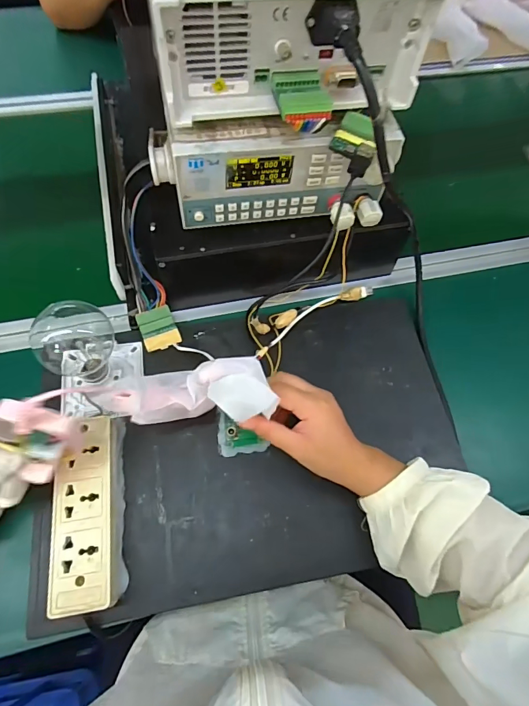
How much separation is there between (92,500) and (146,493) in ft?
0.170

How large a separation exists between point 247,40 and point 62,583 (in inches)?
18.40

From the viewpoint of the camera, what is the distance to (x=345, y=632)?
1.356 ft

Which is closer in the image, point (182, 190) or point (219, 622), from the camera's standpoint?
point (182, 190)

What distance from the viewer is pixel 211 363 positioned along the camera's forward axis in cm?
38.5

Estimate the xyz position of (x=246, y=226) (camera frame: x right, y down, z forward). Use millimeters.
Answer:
(-20, -139, 441)

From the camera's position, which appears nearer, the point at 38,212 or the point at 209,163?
the point at 209,163

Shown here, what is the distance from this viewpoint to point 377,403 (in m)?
0.462

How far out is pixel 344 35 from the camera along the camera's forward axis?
0.931 ft

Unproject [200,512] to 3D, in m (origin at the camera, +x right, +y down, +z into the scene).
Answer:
(-0.064, 0.160, 0.405)

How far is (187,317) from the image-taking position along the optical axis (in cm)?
50.9

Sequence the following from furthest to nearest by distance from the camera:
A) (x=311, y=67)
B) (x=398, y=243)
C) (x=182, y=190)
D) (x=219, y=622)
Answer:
(x=398, y=243)
(x=219, y=622)
(x=182, y=190)
(x=311, y=67)

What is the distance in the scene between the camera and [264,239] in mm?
444

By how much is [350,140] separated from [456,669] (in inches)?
17.07

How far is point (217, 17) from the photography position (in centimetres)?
28.7

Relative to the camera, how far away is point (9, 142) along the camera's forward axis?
82.9cm

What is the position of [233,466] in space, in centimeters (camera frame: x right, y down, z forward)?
(-3.2, 12.0, 42.5)

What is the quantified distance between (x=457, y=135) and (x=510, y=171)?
0.151 meters

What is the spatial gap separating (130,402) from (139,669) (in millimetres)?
258

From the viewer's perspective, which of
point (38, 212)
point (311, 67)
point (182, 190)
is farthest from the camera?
point (38, 212)

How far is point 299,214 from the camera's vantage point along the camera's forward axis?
429 millimetres

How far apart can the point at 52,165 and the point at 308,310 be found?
0.769 m

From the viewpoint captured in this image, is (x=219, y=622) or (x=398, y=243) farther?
(x=398, y=243)
